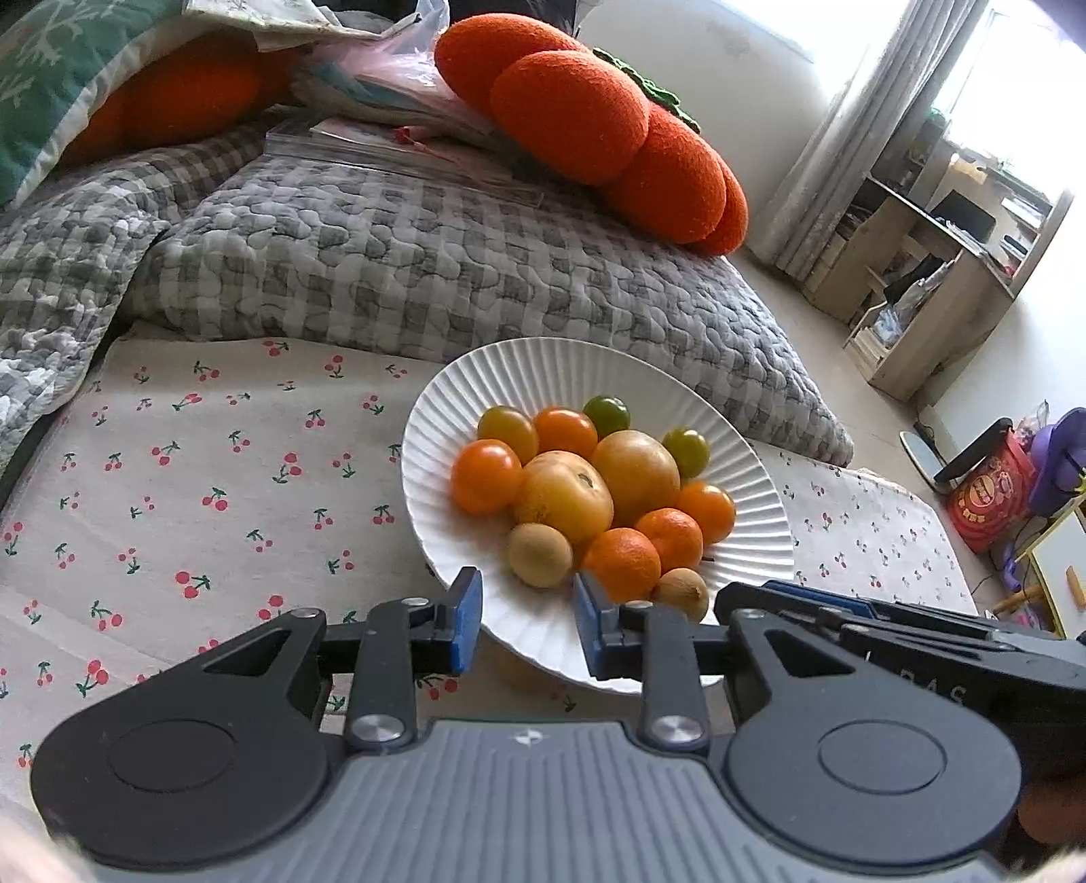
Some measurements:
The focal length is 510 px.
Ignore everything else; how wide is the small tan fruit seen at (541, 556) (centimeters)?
2.7
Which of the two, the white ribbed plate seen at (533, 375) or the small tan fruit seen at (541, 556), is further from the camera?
white ribbed plate
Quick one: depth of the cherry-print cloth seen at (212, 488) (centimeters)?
21.2
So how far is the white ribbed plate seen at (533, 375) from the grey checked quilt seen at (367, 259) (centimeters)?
12.4
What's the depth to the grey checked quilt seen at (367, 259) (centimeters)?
27.6
